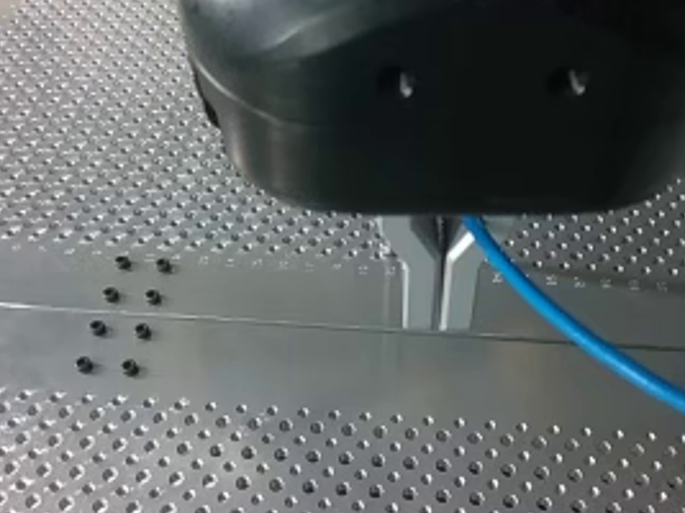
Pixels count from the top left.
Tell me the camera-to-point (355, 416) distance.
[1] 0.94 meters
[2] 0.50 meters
[2] 0.50 meters
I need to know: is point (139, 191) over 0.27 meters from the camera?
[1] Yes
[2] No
[1] Yes
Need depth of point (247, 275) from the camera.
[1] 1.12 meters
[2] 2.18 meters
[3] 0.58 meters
[3] 0.58 meters
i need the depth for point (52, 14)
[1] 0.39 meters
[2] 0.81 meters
[2] 0.81 meters
